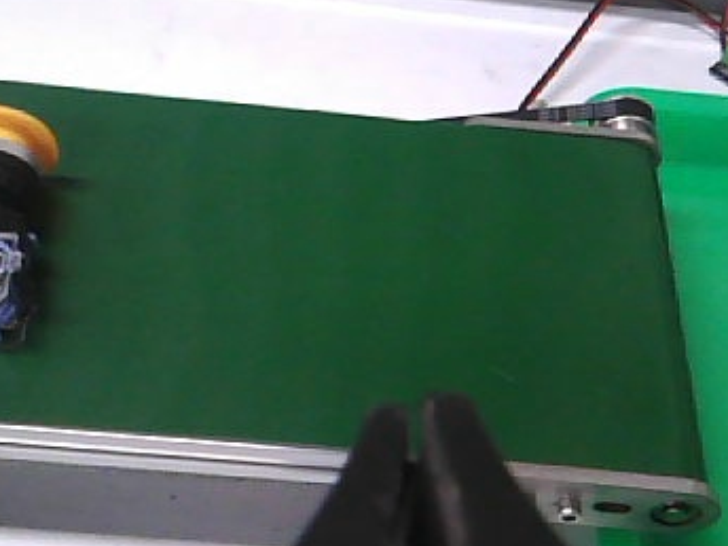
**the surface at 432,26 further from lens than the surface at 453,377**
Yes

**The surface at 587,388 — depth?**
Approx. 13.2 inches

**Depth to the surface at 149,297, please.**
Approx. 13.7 inches

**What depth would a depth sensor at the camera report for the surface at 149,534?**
Approx. 14.5 inches

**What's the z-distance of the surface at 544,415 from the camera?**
Approx. 13.0 inches

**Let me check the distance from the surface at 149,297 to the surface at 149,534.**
Approx. 3.3 inches

